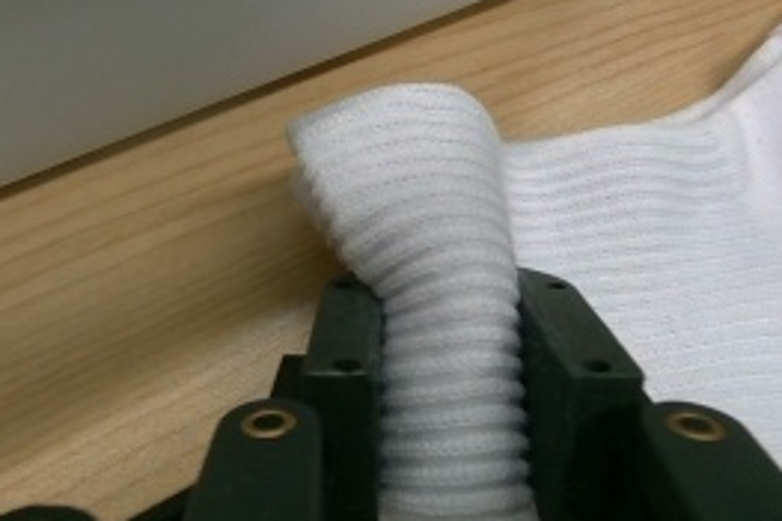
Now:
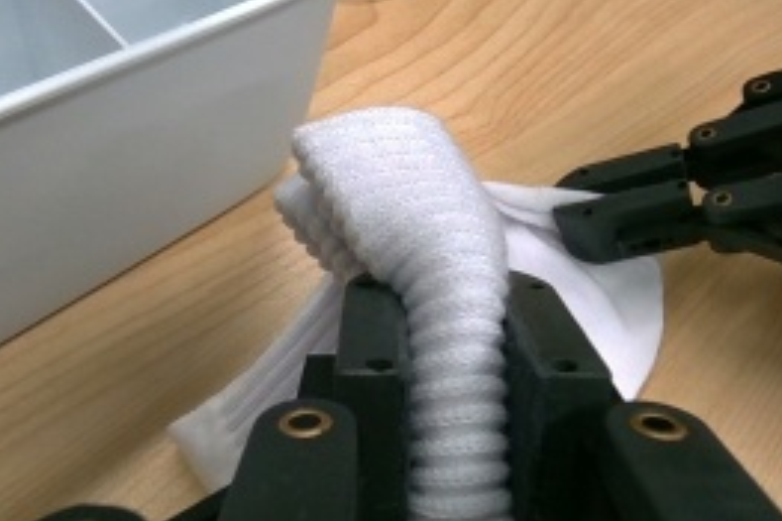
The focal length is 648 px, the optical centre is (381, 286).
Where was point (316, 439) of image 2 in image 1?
on the gripper
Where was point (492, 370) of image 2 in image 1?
moved
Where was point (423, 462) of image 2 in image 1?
moved
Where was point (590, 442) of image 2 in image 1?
on the gripper
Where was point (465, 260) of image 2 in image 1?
moved
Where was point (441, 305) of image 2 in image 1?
moved
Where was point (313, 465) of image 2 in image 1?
on the gripper
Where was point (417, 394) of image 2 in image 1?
moved
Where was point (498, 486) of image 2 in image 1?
moved
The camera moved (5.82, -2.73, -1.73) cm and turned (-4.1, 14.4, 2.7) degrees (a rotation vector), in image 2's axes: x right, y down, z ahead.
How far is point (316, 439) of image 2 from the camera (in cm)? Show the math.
In image 1: it moves with the camera, so can't triangulate
Depth by eye: about 7.3 cm
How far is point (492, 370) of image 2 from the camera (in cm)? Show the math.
In image 1: it moved, so can't triangulate
Depth by eye: about 9.5 cm
